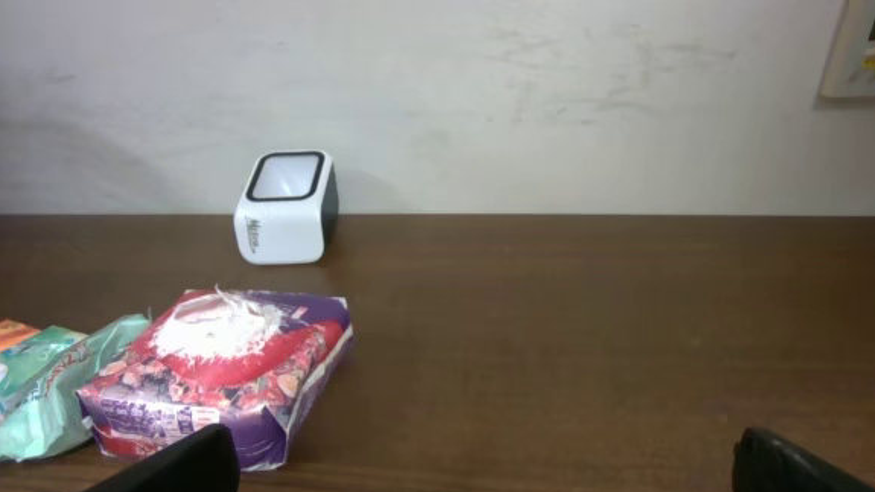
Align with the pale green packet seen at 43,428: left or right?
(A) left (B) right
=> A
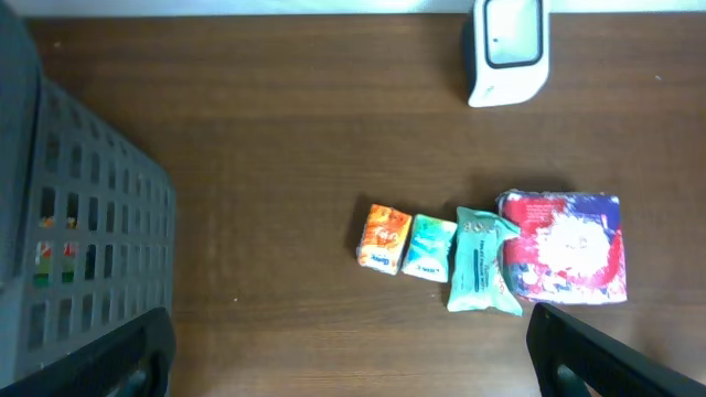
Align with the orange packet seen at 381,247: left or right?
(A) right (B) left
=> A
